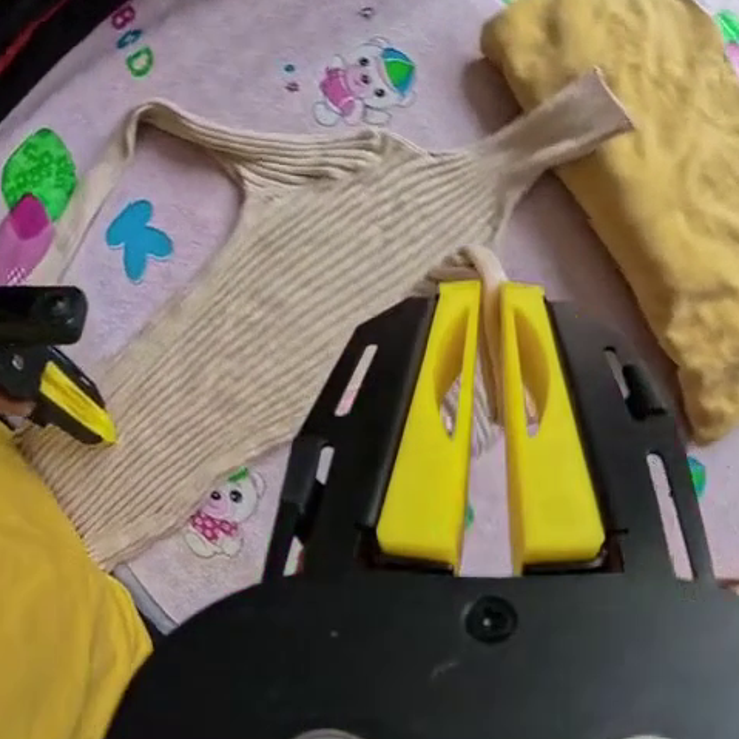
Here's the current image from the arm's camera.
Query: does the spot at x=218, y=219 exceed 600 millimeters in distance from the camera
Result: no
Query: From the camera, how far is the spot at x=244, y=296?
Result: 473 millimeters
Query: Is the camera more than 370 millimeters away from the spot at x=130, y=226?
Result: yes
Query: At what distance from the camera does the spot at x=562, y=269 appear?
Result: 469 millimeters
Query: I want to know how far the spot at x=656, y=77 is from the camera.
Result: 364 millimeters
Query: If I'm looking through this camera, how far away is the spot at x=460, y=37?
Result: 441 millimeters
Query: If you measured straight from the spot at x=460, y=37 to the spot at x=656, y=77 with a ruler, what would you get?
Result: 263 millimeters
